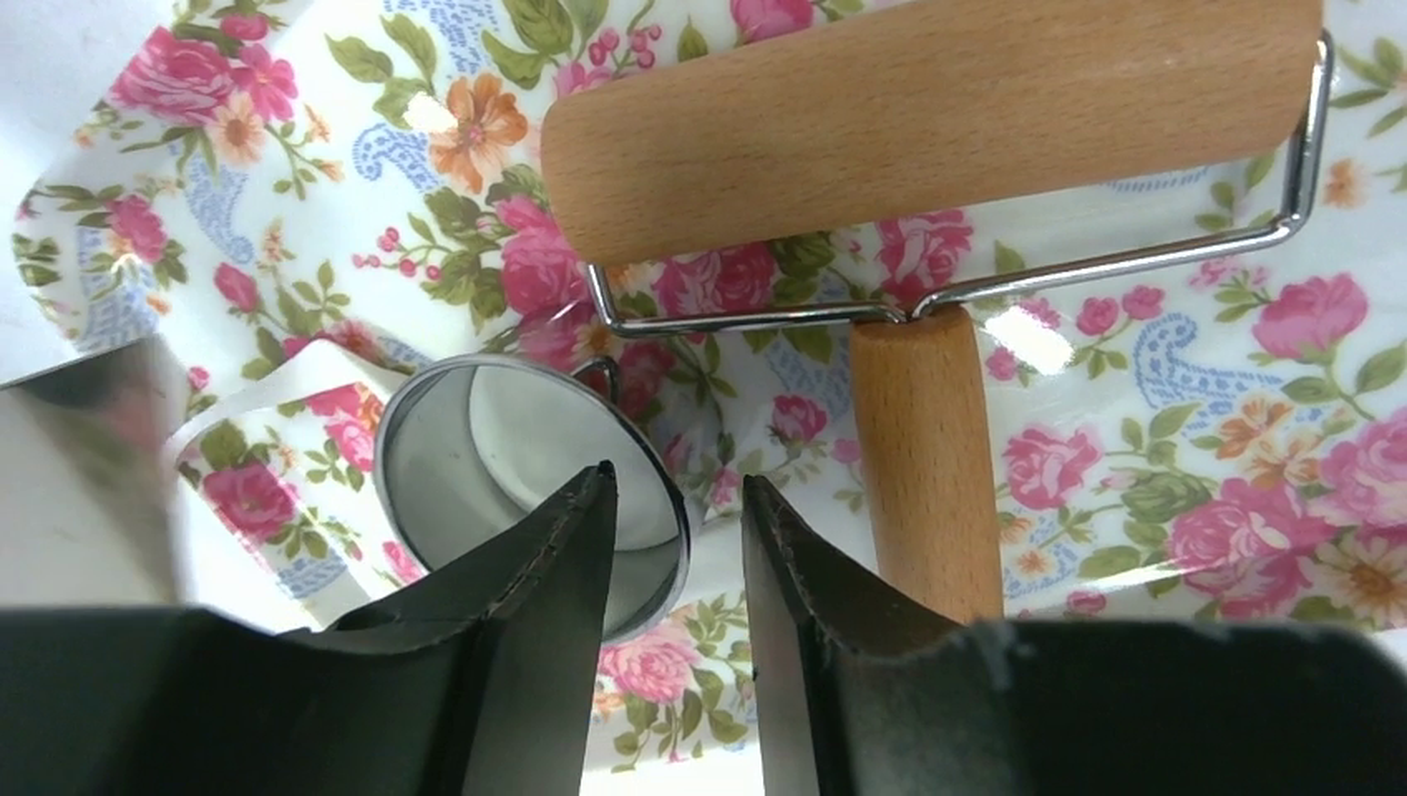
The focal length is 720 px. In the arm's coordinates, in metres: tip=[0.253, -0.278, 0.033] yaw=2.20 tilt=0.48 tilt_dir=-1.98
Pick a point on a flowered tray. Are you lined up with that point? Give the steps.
Flowered tray: pixel (291, 199)
Spot straight below the gripper: (690, 459)
Offset right in the picture ≈ -0.102 m
Offset up in the picture ≈ 0.050 m
Picture right, in the arm's axes = (cos(yaw), sin(yaw)) = (cos(2.20), sin(2.20)) = (-0.589, 0.808)
Picture up, in the arm's axes = (-sin(yaw), cos(yaw)) = (-0.808, -0.589)
Move = offset right · picture right + offset up · picture up = -0.102 · (-0.589, 0.808) + 0.050 · (-0.808, -0.589) = (0.020, -0.112) m
Goal = tip + move = (0.253, -0.278) + (0.020, -0.112) = (0.273, -0.390) m
Length of the move = √(0.020² + (-0.112)²) = 0.114 m
Lined up (within 0.02 m)? 0.114 ≥ 0.02, so no
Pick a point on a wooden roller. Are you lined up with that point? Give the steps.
Wooden roller: pixel (934, 103)
Spot straight below the gripper: (690, 459)
Offset right in the picture ≈ 0.041 m
Offset up in the picture ≈ 0.075 m
Picture right, in the arm's axes = (cos(yaw), sin(yaw)) = (cos(2.20), sin(2.20)) = (-0.589, 0.808)
Picture up, in the arm's axes = (-sin(yaw), cos(yaw)) = (-0.808, -0.589)
Move = offset right · picture right + offset up · picture up = 0.041 · (-0.589, 0.808) + 0.075 · (-0.808, -0.589) = (-0.085, -0.011) m
Goal = tip + move = (0.253, -0.278) + (-0.085, -0.011) = (0.168, -0.289) m
Length of the move = √((-0.085)² + (-0.011)²) = 0.086 m
Lined up (within 0.02 m)? 0.086 ≥ 0.02, so no
